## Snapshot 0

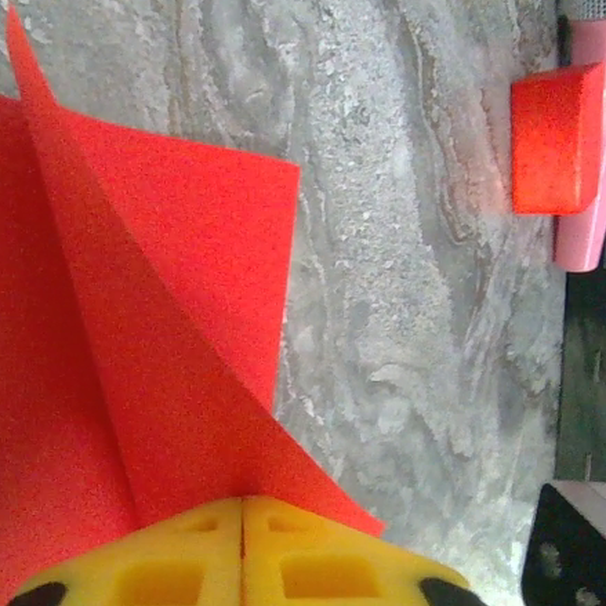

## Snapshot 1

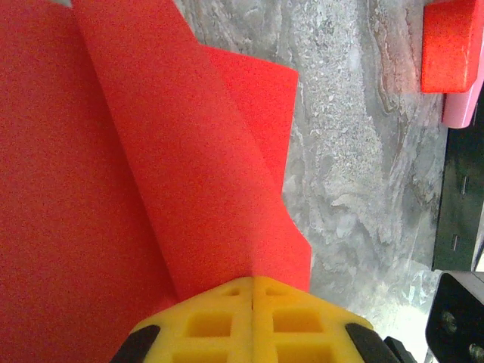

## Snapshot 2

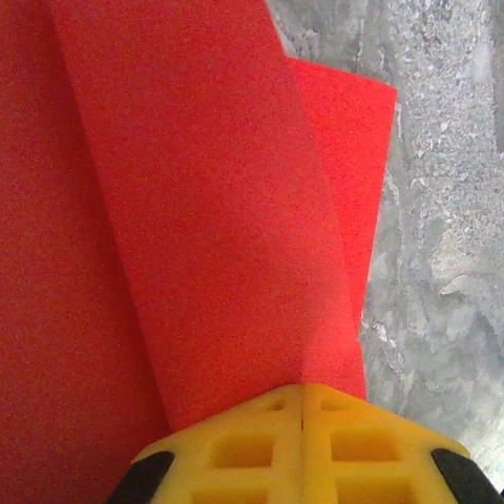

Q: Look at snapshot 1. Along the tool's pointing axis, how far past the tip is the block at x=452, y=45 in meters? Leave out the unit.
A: 0.150
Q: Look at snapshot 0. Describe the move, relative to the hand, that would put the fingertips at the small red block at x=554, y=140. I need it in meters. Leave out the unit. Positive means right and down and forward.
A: +0.138, -0.042, +0.180
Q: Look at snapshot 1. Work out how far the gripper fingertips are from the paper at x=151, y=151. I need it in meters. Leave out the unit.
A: 0.055
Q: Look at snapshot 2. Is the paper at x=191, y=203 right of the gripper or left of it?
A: left
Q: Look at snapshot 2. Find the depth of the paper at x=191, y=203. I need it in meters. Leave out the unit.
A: 0.065
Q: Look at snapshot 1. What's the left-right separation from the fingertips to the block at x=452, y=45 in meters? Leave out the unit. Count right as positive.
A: +0.136
